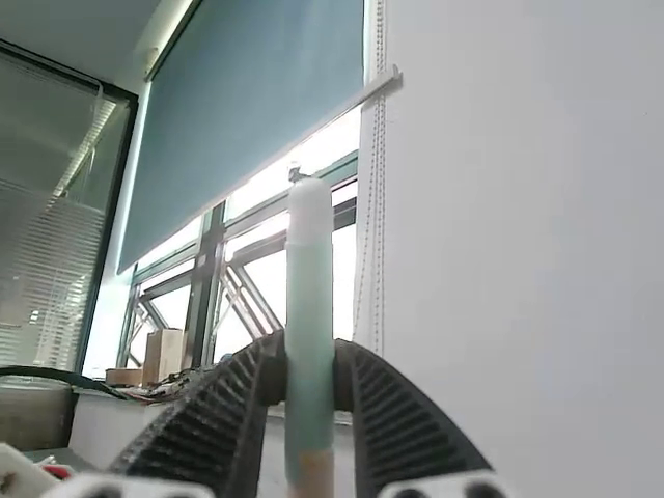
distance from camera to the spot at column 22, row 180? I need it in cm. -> 225.2 cm
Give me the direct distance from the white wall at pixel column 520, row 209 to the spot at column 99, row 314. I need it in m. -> 2.224 m
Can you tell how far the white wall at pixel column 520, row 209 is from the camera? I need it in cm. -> 61.2 cm
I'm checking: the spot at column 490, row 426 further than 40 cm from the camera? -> yes
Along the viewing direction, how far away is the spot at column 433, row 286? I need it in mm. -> 693 mm
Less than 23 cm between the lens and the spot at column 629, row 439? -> no
